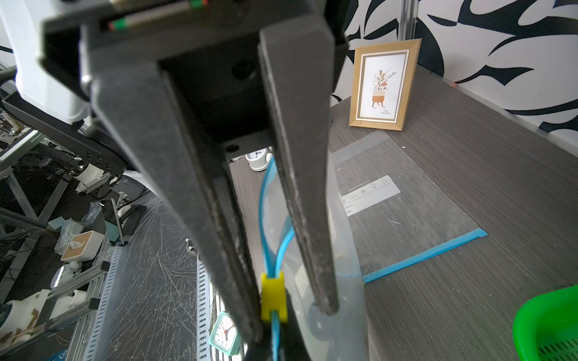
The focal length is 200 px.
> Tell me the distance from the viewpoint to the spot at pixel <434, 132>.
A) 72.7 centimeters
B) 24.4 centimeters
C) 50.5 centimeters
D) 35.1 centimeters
C) 50.5 centimeters
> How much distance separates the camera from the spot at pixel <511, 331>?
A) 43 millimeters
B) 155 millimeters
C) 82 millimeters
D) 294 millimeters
D) 294 millimeters
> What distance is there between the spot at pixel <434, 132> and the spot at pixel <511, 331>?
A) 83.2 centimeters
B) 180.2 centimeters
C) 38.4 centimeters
C) 38.4 centimeters
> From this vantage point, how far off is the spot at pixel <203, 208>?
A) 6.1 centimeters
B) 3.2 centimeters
A) 6.1 centimeters
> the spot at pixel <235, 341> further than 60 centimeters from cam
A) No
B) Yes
A) No
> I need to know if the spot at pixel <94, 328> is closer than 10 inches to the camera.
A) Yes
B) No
B) No
